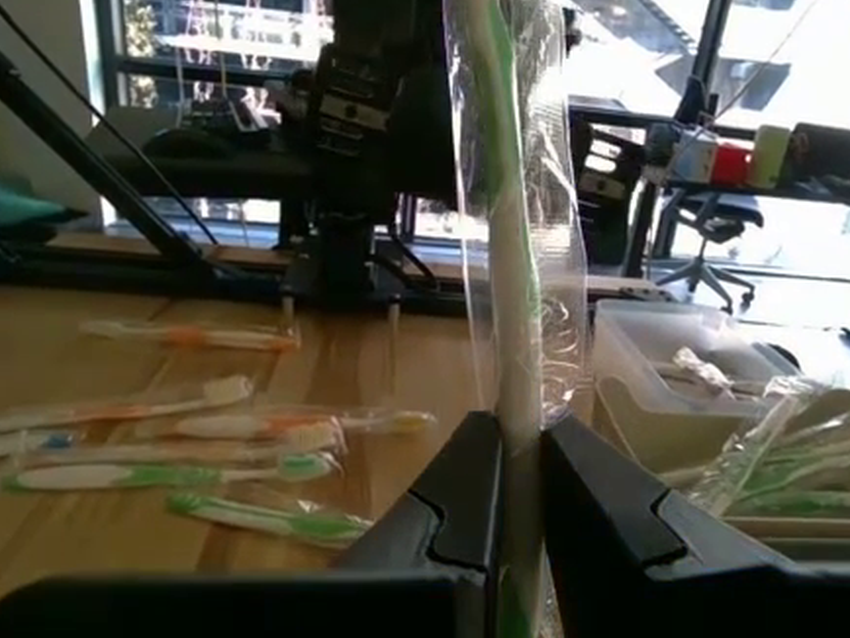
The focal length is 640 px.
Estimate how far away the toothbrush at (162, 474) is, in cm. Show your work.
Actual size ≈ 18.9 cm
Endpoints: (0, 481), (333, 467)
Size in the image = √((333 - 0)² + (481 - 467)²) = 333 px
Depth = focal length · actual size / size in the image = 640 · 18.9 / 333 = 36.3 cm
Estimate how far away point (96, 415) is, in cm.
42.9
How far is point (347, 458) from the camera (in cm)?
42.5
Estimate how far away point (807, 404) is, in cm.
41.3
